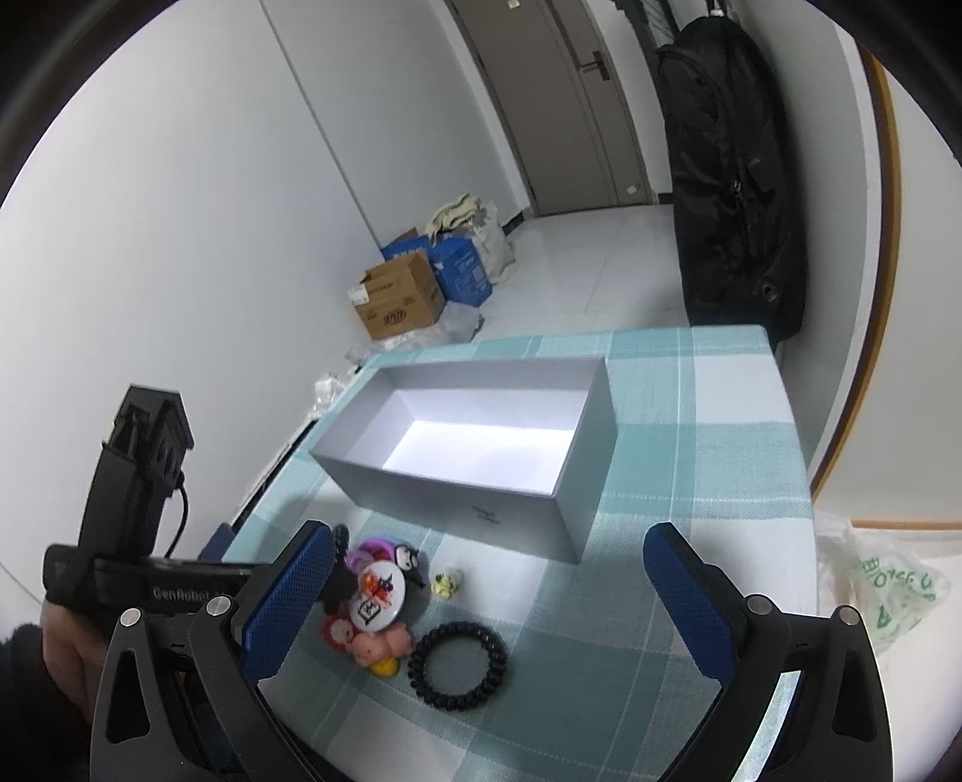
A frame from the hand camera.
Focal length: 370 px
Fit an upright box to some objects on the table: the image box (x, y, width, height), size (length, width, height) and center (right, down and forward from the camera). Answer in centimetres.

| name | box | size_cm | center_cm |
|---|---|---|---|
| pink toy figurine | [348, 623, 65, 45] | [3.3, 1.6, 2.2] | [-5.2, 13.4, 15.6] |
| gray open box | [312, 358, 305, 204] | [18.8, 10.5, 6.3] | [-1.6, 3.4, 23.3] |

